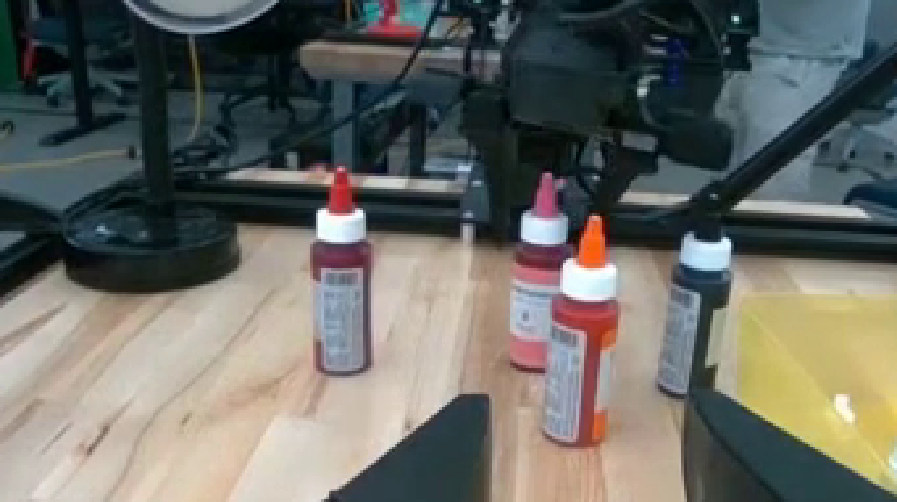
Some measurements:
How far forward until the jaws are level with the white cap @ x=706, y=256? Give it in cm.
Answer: Around 35.8 centimeters.
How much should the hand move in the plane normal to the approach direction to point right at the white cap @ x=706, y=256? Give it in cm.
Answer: 9.4 centimeters right, 9.1 centimeters down.
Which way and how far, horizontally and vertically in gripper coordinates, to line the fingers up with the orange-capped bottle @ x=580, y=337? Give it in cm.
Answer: 2.0 centimeters right, 11.4 centimeters down.
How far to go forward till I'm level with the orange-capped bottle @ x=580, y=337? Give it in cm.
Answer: Around 29.5 centimeters.
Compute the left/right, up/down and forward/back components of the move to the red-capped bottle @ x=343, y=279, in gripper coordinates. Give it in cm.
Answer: 11.0 centimeters left, 10.7 centimeters down, 36.0 centimeters forward.
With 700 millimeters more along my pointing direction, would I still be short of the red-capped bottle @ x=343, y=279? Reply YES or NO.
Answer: NO.
